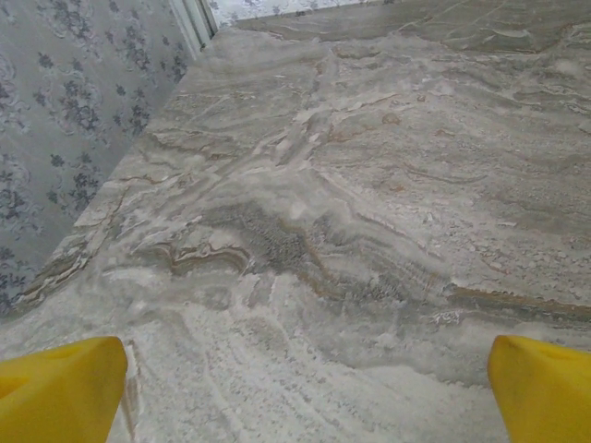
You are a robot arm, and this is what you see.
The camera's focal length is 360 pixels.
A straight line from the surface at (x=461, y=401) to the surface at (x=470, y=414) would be 0.006 m long.
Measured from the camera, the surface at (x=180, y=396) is 0.178 m away.
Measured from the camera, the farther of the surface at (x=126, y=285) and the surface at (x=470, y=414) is the surface at (x=126, y=285).
